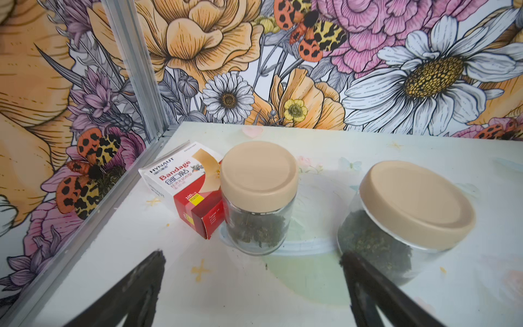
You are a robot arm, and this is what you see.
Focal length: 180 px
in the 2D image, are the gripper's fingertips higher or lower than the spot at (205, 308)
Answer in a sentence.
The gripper's fingertips are higher in the 2D image.
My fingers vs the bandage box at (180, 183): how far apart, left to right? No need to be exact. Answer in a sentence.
Seen from the wrist camera, the bandage box at (180, 183) is offset from the fingertips by 10 cm to the left.
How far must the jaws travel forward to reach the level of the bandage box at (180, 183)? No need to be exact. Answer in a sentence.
Looking down the gripper's axis, the fingertips are behind the bandage box at (180, 183) by 15 cm.
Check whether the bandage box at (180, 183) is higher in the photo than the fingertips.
Yes.
